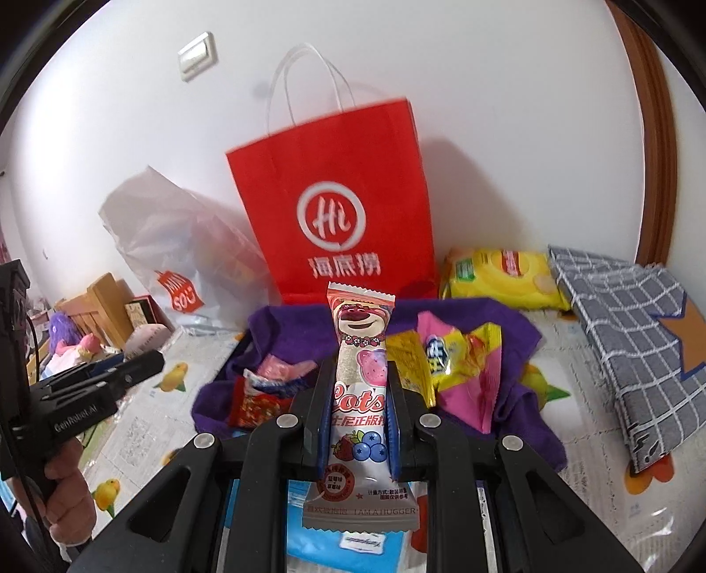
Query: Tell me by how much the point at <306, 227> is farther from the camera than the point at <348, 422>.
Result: approx. 9.1 in
